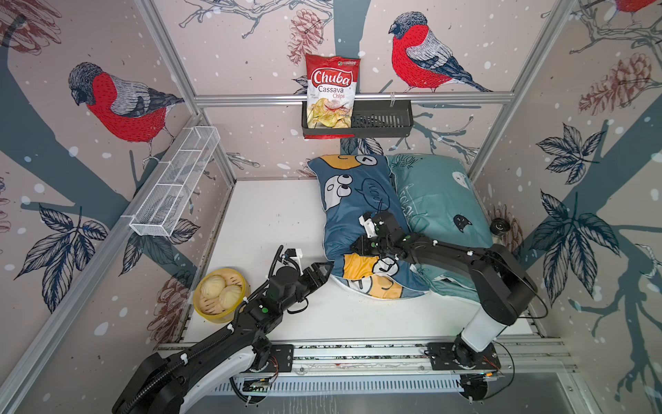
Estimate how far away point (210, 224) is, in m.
1.118
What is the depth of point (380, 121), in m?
1.082
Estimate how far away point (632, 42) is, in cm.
56.2
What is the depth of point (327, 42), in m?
0.840
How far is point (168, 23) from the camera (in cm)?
78.0
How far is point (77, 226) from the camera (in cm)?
54.9
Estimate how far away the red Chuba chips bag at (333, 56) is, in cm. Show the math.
Endpoints: (305, 53), (361, 58)
True size ≈ 19.0 cm
Apparent size = sqrt((361 - 305)^2 + (58 - 53)^2) = 56 px
Focal length ≈ 250 px
Depth = focal length * true size / apparent size = 250 * 19.0 / 56 = 84.8 cm
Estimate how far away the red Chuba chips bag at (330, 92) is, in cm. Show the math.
Endpoints: (328, 128), (333, 55)
True size ≈ 23.8 cm
Apparent size = sqrt((333 - 328)^2 + (128 - 55)^2) = 73 px
Depth = focal length * true size / apparent size = 250 * 23.8 / 73 = 81.5 cm
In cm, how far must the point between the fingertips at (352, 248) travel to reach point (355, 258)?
4.5
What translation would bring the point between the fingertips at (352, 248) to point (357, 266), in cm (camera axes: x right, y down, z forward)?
1.5, 5.3, -4.1
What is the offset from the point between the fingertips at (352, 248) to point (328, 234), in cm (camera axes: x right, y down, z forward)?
-8.5, -4.5, 4.0
